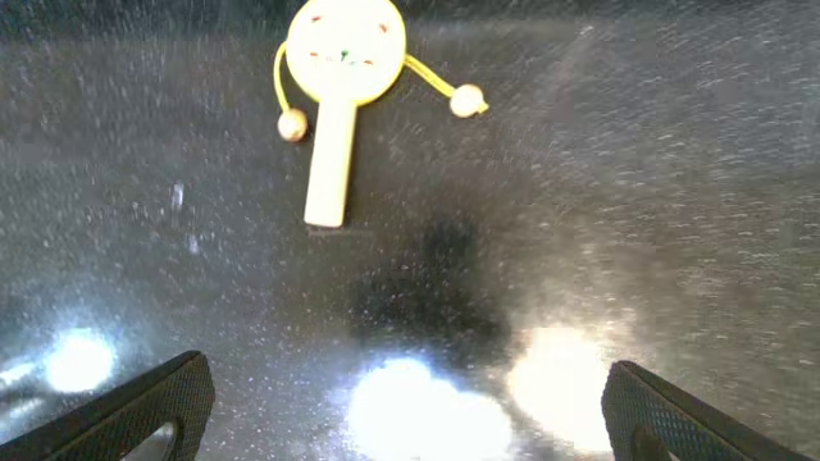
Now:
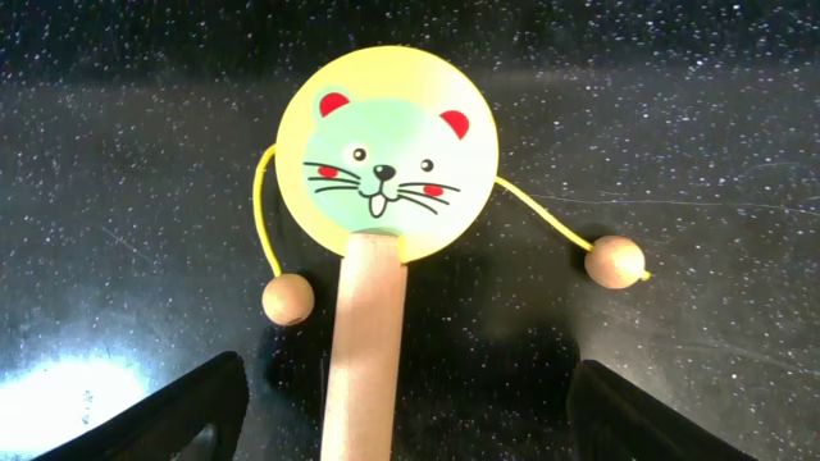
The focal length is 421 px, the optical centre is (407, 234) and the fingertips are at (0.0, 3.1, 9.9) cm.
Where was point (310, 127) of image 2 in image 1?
[306, 30]
